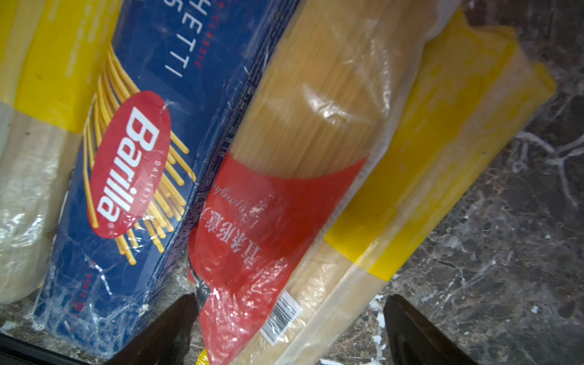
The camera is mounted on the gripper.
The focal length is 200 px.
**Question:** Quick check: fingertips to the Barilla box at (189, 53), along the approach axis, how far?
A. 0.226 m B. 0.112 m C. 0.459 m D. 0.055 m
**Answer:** D.

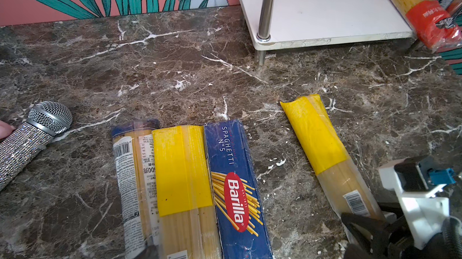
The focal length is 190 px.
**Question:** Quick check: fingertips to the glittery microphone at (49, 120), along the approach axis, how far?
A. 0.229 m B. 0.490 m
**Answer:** A.

